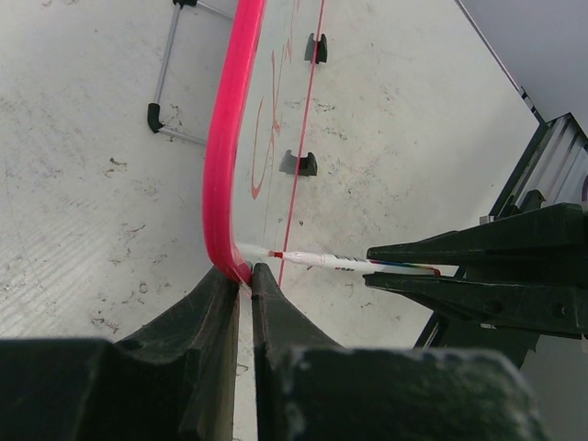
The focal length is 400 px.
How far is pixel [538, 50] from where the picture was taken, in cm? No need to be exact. 70 cm
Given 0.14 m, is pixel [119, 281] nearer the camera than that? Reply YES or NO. NO
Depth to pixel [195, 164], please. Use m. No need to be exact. 0.36 m
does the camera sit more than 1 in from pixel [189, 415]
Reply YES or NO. YES
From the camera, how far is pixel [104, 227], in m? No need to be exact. 0.31 m
